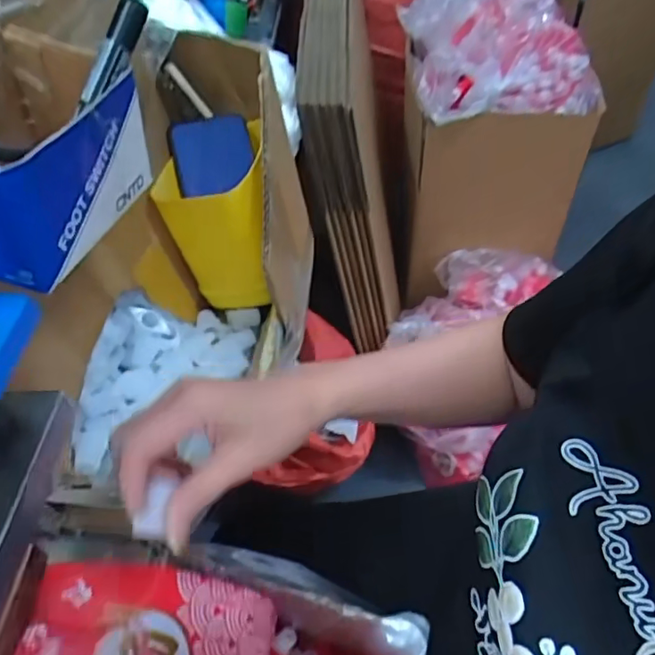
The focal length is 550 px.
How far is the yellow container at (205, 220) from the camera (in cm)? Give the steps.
Endpoints: (208, 121), (217, 310)
Physical span ≈ 19.0 cm
Span in the image = sqrt((217 - 208)^2 + (310 - 121)^2) = 189 px
Depth = focal length * physical span / span in the image = 550 * 19.0 / 189 = 55.3 cm
